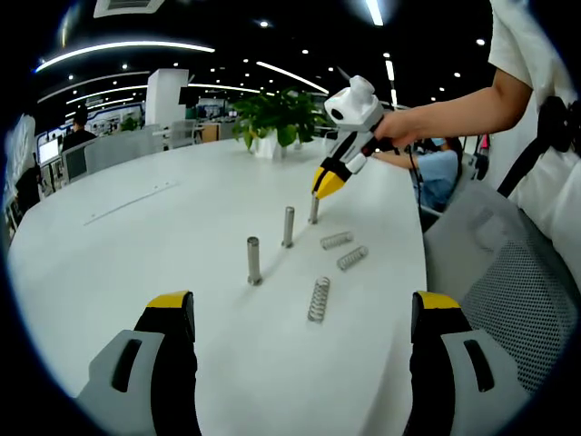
**How far from the camera would you say pixel (377, 282) is, in cm? Number only.**
21

**Which one is closer up, pixel (203, 331) or the spring seen at (318, 298)?**
pixel (203, 331)

**Along the viewing direction, how far away is pixel (402, 143), in cm? Number only.**
27

**How far away does the pins seen at (252, 260) sit from the point where this was shot, in cm? Number only.**
18

**Depth comparison between pixel (259, 374) and pixel (408, 294): which is farther?**
pixel (408, 294)

**How long would a straight line from pixel (203, 331) to the spring seen at (318, 298) be, in cm? Number only.**
12

**Tell me how far into the scene pixel (234, 292) sits, measured from the camera. (in cm) Number only.**
18

